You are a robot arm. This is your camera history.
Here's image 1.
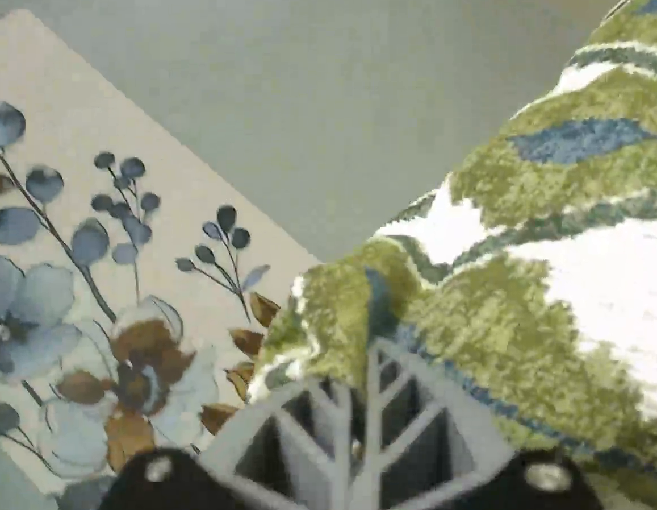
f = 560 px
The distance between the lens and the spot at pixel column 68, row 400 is 3ft.
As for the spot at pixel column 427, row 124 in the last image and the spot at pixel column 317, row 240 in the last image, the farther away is the spot at pixel column 427, row 124 in the last image.
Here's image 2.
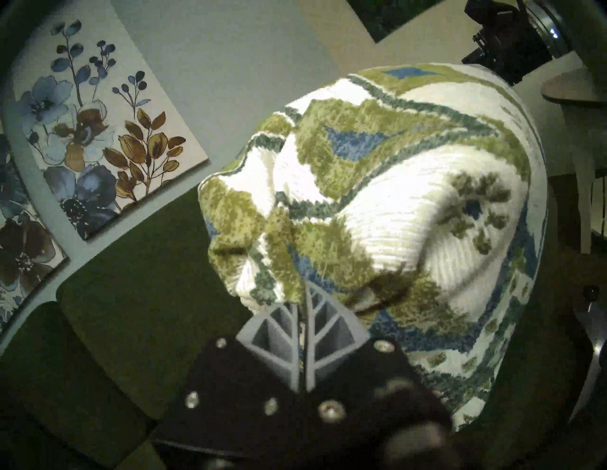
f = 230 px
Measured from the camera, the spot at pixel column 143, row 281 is 2ft away.
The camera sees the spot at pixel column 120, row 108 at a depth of 3ft.
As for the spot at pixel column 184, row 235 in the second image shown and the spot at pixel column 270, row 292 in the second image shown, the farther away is the spot at pixel column 184, row 235 in the second image shown.
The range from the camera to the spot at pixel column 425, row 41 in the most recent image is 4ft.
